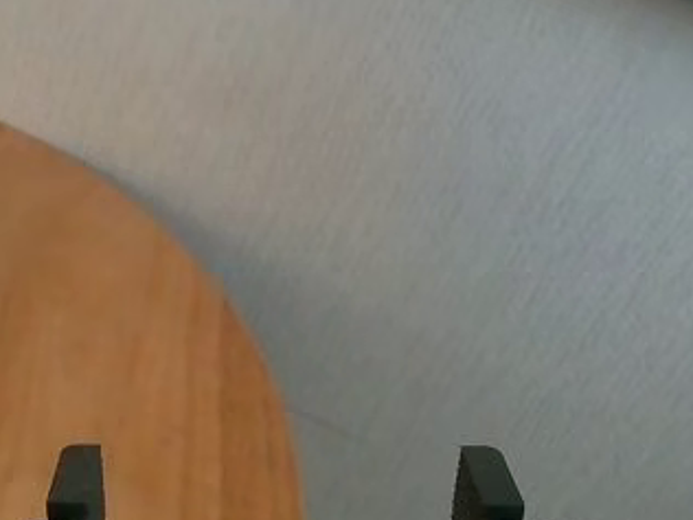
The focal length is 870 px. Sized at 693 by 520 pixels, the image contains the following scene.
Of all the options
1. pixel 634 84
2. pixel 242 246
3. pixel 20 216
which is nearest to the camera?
pixel 20 216

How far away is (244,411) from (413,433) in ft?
0.777

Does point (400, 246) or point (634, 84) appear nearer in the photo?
point (634, 84)

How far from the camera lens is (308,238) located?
57.4cm

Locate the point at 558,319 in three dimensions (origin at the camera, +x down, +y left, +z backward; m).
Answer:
(0.037, -0.132, -0.574)

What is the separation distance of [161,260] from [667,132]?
298 mm

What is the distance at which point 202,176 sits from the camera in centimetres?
56.6

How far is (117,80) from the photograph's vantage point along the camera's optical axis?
54.5cm

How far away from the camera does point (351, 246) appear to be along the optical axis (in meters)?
0.572

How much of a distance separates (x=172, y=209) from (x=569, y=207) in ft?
0.829

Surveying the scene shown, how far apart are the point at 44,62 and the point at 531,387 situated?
38.7 centimetres

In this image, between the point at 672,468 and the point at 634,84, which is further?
the point at 672,468

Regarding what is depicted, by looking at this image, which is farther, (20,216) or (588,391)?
(588,391)

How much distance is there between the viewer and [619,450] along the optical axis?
0.608 metres

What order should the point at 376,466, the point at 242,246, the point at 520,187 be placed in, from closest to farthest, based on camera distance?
the point at 520,187 < the point at 242,246 < the point at 376,466

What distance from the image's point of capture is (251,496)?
365 millimetres

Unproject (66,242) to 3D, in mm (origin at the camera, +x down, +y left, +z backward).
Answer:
(-10, 158, -473)

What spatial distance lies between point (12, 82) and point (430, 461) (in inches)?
15.48

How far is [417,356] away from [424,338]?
0.014 meters

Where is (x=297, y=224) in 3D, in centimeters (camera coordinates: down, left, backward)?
(-2.3, 3.4, -57.1)

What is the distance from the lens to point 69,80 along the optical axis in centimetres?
55.0

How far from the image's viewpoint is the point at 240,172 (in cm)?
56.1

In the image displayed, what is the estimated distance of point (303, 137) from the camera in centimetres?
54.5
